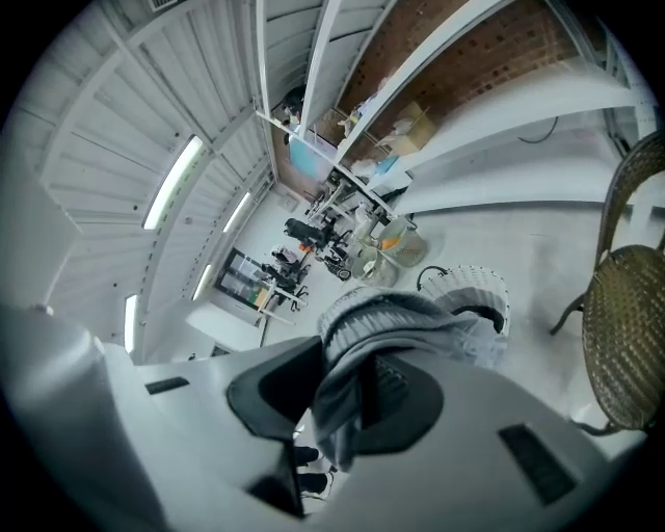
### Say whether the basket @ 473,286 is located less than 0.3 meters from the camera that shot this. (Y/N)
N

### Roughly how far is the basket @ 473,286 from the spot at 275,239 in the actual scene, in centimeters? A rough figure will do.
~564 centimeters

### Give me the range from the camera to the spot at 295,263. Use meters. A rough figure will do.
Its depth is about 4.30 meters.

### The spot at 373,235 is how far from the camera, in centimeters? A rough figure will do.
Its depth is about 180 centimeters.

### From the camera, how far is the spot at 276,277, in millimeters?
About 3126 millimeters.

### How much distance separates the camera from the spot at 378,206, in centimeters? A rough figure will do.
Looks like 250 centimeters.

